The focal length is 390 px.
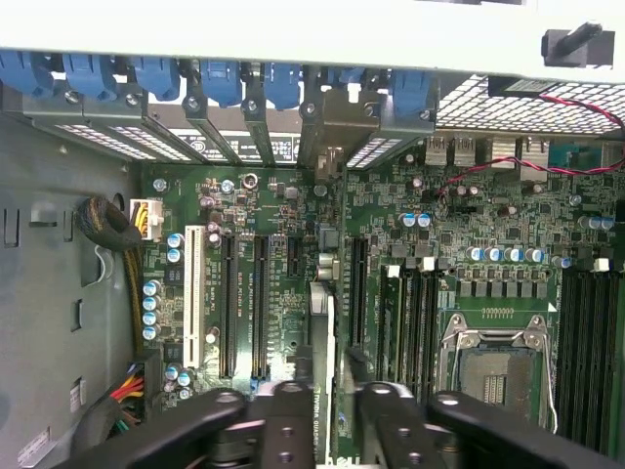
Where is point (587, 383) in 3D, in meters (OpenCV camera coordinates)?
(0.187, 0.098, 0.258)

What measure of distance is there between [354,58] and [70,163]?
0.142m

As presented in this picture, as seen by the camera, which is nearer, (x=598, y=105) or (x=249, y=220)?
(x=598, y=105)

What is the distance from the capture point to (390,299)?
23.9cm

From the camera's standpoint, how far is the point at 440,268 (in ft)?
0.762

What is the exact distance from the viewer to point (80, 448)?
0.175m

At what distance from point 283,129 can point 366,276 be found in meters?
0.117

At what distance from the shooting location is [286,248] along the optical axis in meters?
0.245

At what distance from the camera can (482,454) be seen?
0.291ft

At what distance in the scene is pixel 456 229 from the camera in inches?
9.87

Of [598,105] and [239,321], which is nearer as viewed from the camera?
[598,105]

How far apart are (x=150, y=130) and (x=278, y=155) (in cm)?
7.7

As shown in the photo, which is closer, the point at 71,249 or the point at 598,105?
the point at 598,105

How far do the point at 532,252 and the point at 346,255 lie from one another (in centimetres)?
12.1

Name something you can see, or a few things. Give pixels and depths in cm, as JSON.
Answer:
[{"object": "motherboard", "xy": [283, 224], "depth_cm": 24.4}, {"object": "gpu", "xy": [324, 331], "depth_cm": 17.6}, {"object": "CPU socket", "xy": [499, 366], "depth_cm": 25.4}]

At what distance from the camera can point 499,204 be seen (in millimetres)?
251

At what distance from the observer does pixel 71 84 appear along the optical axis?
0.389 feet

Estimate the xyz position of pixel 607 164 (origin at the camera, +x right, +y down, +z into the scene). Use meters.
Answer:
(0.182, -0.046, 0.233)
